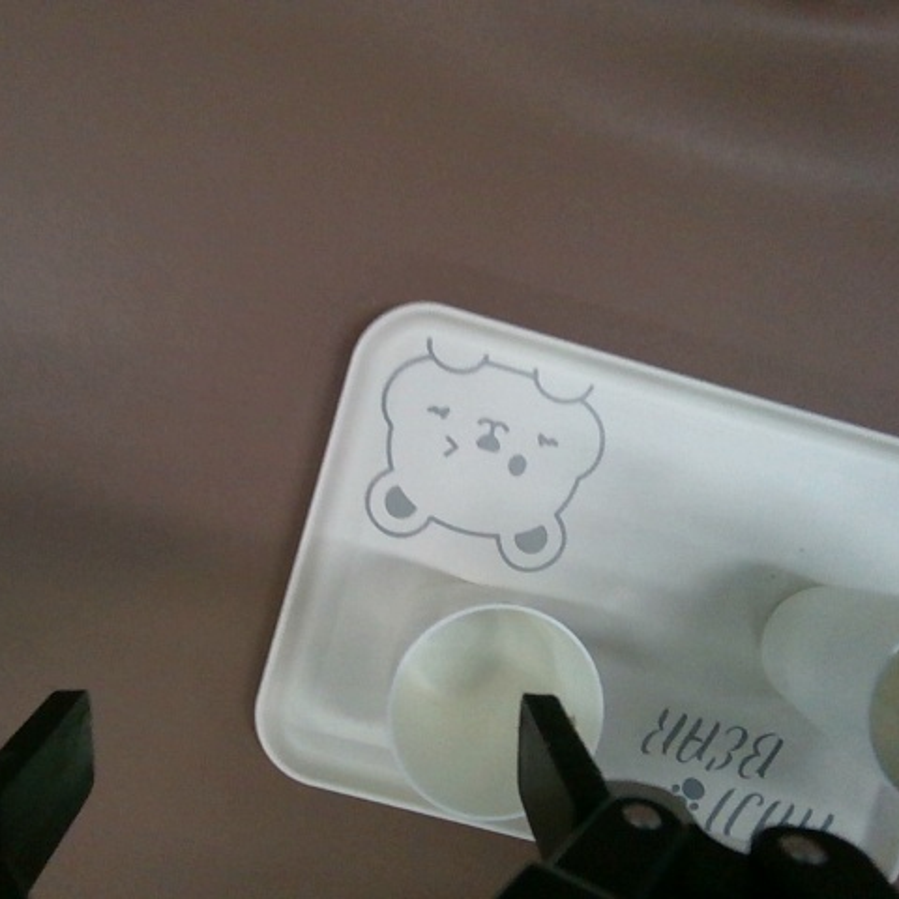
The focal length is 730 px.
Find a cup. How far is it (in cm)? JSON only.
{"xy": [463, 678], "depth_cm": 33.1}
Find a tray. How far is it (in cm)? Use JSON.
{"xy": [633, 501], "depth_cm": 32.9}
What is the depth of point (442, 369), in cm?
32.3
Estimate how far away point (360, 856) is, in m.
0.338
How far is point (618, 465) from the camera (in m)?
0.328
